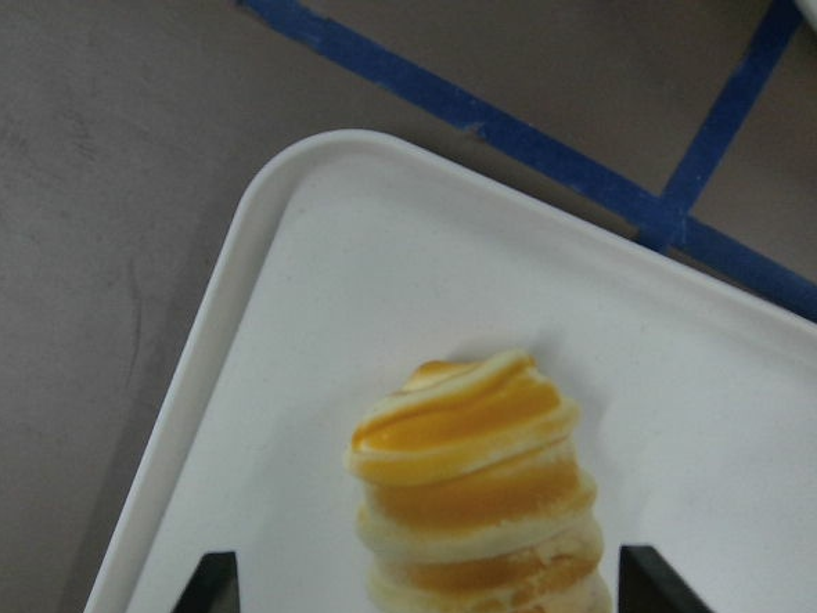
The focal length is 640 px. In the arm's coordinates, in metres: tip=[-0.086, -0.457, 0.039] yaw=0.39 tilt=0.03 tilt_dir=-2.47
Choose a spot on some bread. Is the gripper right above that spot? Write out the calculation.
Bread: pixel (478, 472)
Where the gripper would land: (423, 558)
Gap right in the picture: about 0.015 m
Gap up in the picture: about 0.022 m
Picture right, in the arm's axes = (cos(yaw), sin(yaw)) = (cos(0.39), sin(0.39)) = (0.925, 0.380)
Picture up, in the arm's axes = (-sin(yaw), cos(yaw)) = (-0.380, 0.925)
Move = gap right * picture right + gap up * picture up = 0.015 * (0.925, 0.380) + 0.022 * (-0.380, 0.925) = (0.006, 0.026) m
New position = tip + move = (-0.086, -0.457) + (0.006, 0.026) = (-0.080, -0.431) m
Length of the move = sqrt(0.006^2 + 0.026^2) = 0.027 m
Lined up (within 0.02 m)? 0.027 >= 0.02, so no
